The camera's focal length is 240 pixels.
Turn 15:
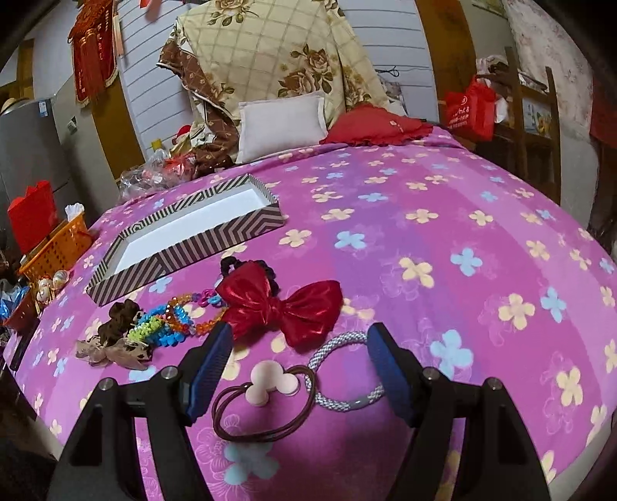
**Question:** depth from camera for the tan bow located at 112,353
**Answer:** The z-distance from the camera to the tan bow located at 112,353 is 6.6 inches.

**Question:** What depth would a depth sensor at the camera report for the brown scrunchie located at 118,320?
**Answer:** From where the picture was taken, the brown scrunchie located at 118,320 is about 7.5 inches away.

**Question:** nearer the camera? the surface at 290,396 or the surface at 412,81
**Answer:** For the surface at 290,396 versus the surface at 412,81, closer to the camera is the surface at 290,396.

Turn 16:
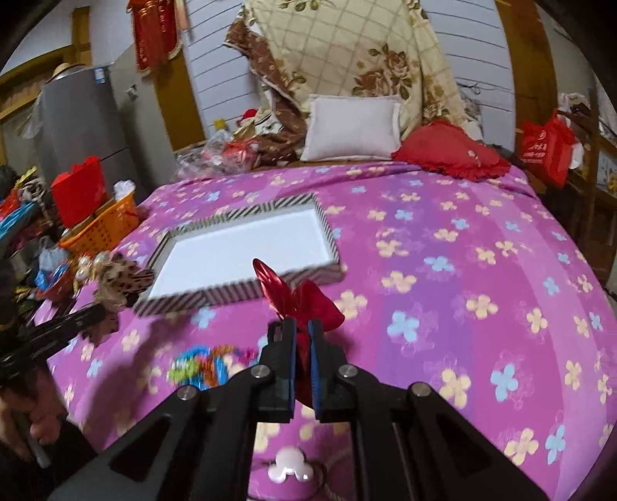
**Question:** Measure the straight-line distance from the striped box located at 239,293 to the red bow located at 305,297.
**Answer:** The real-world distance between the striped box located at 239,293 and the red bow located at 305,297 is approximately 5.7 inches.

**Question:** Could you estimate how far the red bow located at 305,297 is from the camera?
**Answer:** The red bow located at 305,297 lies at roughly 6.9 inches from the camera.

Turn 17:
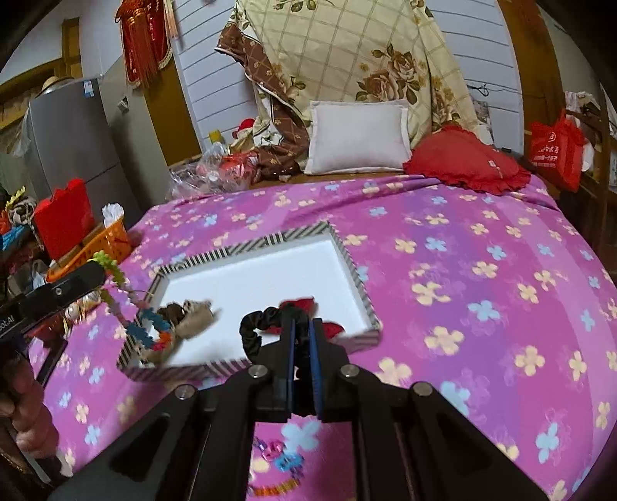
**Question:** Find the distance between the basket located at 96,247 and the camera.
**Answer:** Measured from the camera, the basket located at 96,247 is 19.2 inches away.

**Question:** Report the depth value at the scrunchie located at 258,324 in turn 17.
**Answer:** From the lens, the scrunchie located at 258,324 in turn 17 is about 5.7 inches away.

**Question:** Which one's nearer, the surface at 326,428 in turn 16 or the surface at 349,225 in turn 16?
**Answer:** Comparing how far the surface at 326,428 in turn 16 and the surface at 349,225 in turn 16 are from the camera, the nearer is the surface at 326,428 in turn 16.

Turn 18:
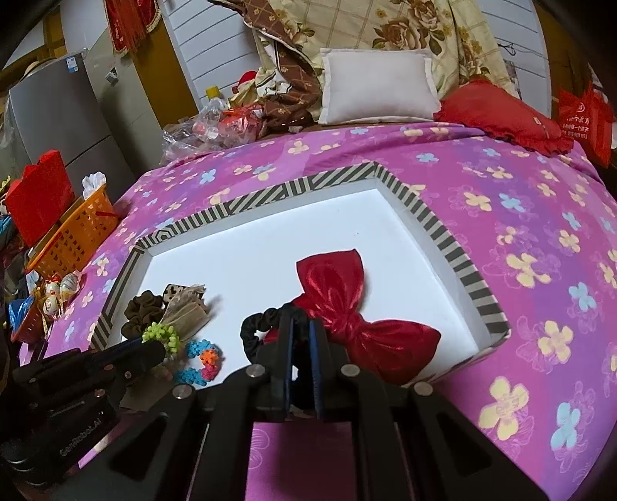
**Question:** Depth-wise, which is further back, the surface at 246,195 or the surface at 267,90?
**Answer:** Of the surface at 246,195 and the surface at 267,90, the one sitting further away is the surface at 267,90.

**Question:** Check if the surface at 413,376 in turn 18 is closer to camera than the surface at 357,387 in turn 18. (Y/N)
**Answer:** N

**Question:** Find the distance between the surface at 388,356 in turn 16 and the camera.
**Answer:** The z-distance from the camera to the surface at 388,356 in turn 16 is 8.2 inches.

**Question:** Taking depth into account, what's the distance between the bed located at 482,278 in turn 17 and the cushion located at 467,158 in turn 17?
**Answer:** A straight line from the bed located at 482,278 in turn 17 to the cushion located at 467,158 in turn 17 would be 17.4 inches long.

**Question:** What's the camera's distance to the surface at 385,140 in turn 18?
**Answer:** The distance between the lens and the surface at 385,140 in turn 18 is 13.0 inches.

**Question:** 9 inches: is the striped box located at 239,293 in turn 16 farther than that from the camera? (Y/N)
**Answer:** Y

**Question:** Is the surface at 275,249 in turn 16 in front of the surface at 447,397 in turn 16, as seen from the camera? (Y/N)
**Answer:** N

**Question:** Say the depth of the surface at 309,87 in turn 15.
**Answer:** The estimated depth of the surface at 309,87 in turn 15 from the camera is 35.9 inches.

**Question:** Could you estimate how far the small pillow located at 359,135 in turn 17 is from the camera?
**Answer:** The small pillow located at 359,135 in turn 17 appears at a camera distance of 30.3 inches.

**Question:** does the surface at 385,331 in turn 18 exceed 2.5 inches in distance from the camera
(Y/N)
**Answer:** Y

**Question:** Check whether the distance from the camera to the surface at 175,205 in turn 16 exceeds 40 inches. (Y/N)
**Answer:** N

